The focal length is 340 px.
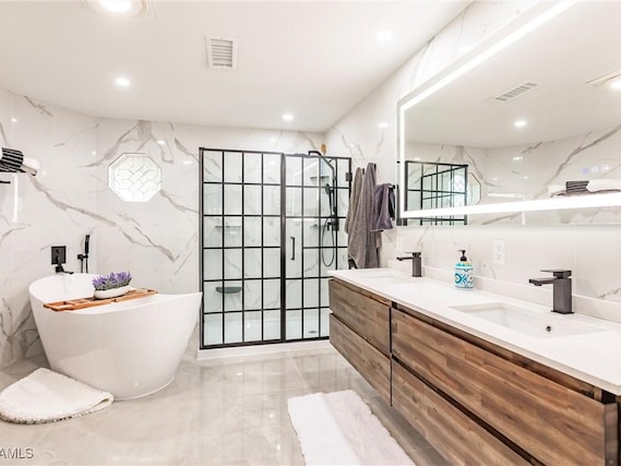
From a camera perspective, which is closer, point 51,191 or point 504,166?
point 504,166

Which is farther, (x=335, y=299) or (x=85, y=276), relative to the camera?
(x=85, y=276)

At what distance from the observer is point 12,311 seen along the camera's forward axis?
9.95 ft

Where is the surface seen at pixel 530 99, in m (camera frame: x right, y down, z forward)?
(1.03, -0.62, 1.62)

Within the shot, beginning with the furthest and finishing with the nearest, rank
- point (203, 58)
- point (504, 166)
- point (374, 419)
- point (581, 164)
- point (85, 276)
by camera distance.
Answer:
point (85, 276) → point (203, 58) → point (374, 419) → point (504, 166) → point (581, 164)

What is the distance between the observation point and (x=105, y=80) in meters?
2.92

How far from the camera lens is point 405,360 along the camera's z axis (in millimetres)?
1641

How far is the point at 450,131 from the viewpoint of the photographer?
7.06ft

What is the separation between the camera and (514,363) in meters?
1.05

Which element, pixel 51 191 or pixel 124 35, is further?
pixel 51 191

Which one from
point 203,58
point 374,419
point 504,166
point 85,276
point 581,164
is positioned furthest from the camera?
point 85,276

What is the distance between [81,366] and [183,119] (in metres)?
2.79

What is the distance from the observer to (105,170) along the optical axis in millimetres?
4032

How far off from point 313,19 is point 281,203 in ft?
5.73

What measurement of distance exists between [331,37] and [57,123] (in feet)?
10.0

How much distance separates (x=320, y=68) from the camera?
2.68 metres

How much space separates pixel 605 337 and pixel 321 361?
233 centimetres

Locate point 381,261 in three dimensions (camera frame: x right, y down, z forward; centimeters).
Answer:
(62, 25, 302)

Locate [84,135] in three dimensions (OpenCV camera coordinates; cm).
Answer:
(-255, -110, 386)

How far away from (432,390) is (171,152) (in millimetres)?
3890

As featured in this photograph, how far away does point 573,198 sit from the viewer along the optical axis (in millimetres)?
1419

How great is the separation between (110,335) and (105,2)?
200 cm

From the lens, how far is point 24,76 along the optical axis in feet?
9.20
